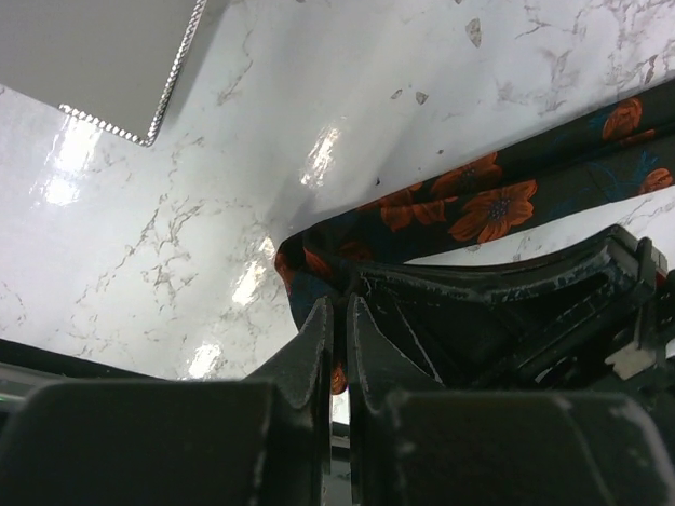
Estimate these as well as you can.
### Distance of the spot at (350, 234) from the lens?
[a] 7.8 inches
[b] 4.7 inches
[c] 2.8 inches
a

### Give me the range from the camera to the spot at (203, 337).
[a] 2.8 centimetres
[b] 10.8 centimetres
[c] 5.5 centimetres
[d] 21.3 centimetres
d

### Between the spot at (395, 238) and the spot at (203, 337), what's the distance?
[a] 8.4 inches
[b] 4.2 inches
b

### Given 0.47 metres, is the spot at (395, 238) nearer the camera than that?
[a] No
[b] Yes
b

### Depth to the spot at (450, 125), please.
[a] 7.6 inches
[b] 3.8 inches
a

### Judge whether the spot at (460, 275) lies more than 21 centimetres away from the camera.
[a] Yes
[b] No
b

